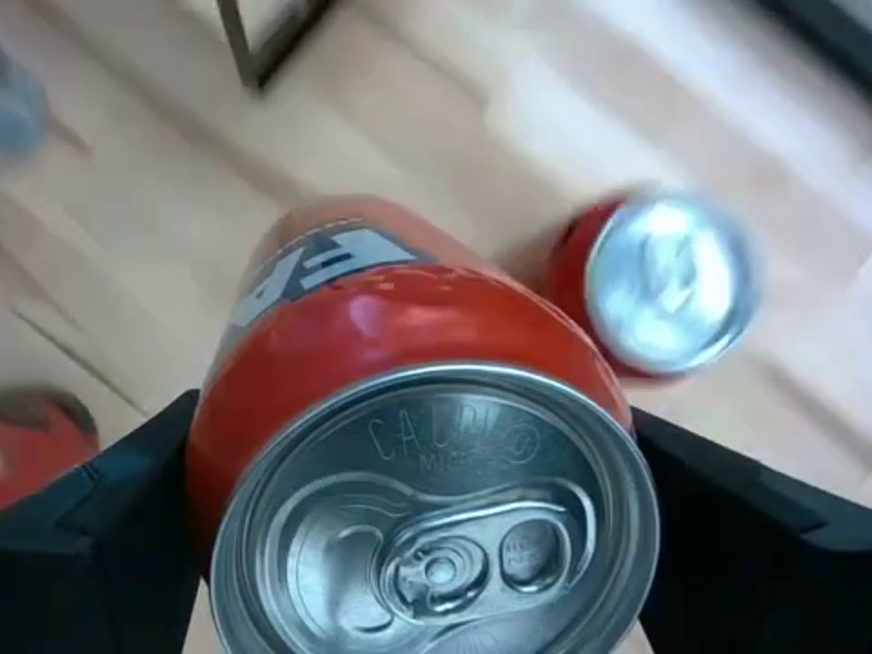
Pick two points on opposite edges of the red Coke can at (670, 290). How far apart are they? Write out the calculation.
Physical size ≈ 5.9 cm
Endpoints: (591, 207), (726, 349)
Size in pixels = √((726 - 591)² + (349 - 207)²) = 196 px
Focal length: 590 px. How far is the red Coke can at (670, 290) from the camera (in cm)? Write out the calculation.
Distance from the camera = focal length × physical size / size in pixels = 590 × 5.9 / 196 = 17.8 cm
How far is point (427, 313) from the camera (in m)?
0.067
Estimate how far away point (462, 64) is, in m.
0.302
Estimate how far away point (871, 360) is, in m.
0.306
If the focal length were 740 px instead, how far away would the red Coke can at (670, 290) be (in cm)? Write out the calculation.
Distance from the camera = focal length × physical size / size in pixels = 740 × 5.9 / 196 = 22.3 cm
